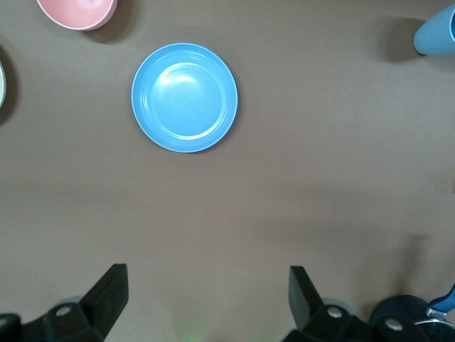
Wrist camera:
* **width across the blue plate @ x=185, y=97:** 20.3 cm
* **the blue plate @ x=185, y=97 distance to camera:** 53.2 cm
